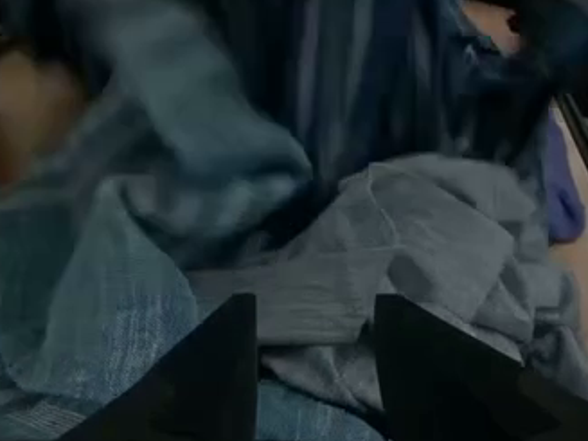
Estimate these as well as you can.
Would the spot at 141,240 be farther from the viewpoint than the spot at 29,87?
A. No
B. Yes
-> A
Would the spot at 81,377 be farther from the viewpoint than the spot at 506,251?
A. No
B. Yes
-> A
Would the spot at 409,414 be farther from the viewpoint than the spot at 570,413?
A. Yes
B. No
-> A
